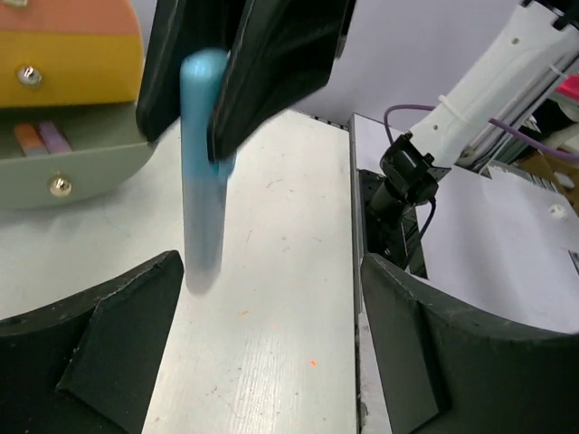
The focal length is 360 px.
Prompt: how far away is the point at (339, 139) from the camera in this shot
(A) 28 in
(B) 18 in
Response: A

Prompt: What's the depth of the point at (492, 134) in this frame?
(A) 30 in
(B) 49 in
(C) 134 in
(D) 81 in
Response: A

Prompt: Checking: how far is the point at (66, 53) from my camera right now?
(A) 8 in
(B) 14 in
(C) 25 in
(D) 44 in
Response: B

